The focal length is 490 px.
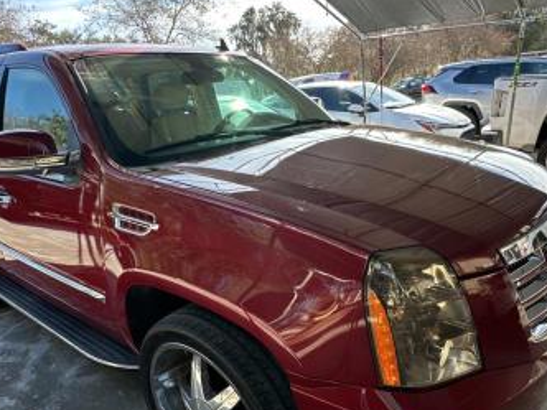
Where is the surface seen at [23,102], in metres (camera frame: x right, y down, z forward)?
(-1.41, -0.57, 2.78)

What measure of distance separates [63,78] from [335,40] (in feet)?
107

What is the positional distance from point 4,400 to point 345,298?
2.45 m

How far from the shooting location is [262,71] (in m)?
3.28

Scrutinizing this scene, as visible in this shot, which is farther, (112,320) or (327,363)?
(112,320)

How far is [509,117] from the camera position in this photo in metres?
6.94

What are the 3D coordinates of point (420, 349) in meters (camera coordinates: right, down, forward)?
(0.41, 0.41, 1.36)

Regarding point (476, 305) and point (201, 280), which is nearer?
point (476, 305)

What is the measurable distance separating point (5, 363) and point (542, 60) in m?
12.7

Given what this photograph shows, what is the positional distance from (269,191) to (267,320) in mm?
450

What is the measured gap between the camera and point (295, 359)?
4.89 ft

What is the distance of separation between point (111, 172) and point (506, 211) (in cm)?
154

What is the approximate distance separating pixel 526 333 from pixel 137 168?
157cm

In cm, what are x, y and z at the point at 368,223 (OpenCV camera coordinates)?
(29, 6, 149)

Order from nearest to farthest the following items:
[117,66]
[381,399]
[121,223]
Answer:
[381,399]
[121,223]
[117,66]

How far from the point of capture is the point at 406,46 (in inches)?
1158

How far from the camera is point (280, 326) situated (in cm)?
150

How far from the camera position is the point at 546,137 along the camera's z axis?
683 centimetres

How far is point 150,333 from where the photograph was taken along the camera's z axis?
6.44 ft

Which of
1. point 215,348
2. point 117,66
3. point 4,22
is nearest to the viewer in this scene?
point 215,348

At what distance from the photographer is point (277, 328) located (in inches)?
59.6

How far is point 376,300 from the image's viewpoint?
135 centimetres

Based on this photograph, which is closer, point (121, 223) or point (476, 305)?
point (476, 305)
